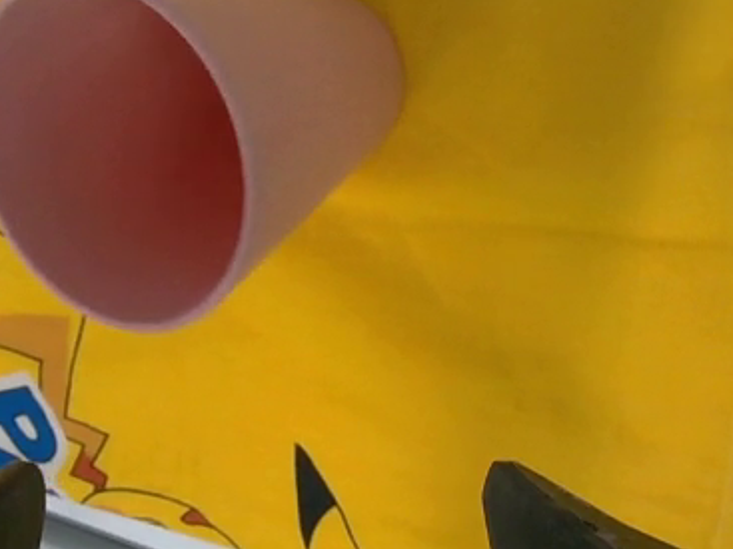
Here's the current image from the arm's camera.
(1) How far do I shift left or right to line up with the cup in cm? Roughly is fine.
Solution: left 3
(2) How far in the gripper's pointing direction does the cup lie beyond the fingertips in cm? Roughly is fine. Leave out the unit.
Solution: 13
